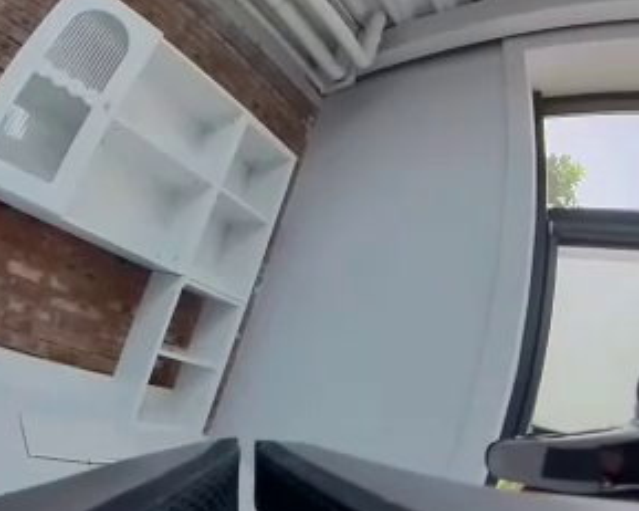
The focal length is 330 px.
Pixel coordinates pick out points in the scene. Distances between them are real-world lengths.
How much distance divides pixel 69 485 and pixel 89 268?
1.220 m

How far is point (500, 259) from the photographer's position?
109.7 centimetres

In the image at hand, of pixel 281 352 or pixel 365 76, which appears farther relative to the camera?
pixel 365 76

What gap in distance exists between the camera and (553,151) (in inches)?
57.96

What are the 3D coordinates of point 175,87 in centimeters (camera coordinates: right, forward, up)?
(-50.1, 108.0, 62.7)

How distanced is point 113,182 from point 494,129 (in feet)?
4.871

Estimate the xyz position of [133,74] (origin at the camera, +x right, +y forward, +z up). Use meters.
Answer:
(-0.516, 0.814, 0.543)

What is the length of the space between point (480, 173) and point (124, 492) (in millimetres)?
1438

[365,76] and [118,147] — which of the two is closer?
[118,147]

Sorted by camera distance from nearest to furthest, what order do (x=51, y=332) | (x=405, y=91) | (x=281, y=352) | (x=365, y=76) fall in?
(x=51, y=332), (x=281, y=352), (x=405, y=91), (x=365, y=76)

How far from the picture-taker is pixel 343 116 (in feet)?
6.181

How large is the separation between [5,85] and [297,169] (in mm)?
1493

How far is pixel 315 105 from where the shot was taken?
2012mm

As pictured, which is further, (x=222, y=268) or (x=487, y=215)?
(x=222, y=268)

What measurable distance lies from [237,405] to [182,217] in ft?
3.003

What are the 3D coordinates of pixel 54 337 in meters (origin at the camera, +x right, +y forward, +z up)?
(-0.905, 0.904, -0.280)

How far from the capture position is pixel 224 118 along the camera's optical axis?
3.990 feet

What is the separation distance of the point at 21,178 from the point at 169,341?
876 millimetres

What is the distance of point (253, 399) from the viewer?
1412 mm

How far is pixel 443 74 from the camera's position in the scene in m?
1.592

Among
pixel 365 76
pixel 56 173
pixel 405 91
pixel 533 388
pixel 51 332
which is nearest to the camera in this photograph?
pixel 56 173

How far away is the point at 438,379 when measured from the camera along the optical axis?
3.443ft

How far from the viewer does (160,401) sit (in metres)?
1.150
